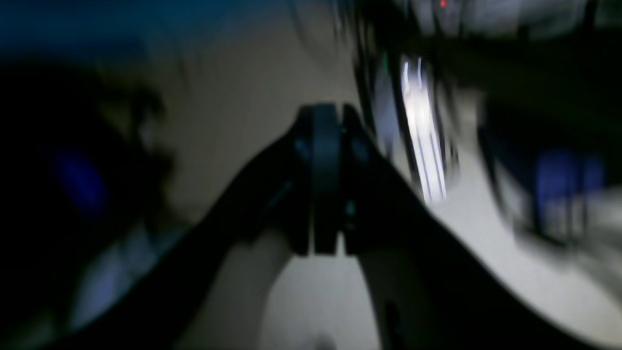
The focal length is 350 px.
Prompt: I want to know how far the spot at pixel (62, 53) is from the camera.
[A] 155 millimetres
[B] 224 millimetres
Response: A

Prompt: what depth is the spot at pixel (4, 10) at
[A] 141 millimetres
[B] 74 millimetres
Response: A

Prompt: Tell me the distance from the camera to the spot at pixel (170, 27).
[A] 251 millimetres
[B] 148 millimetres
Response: B

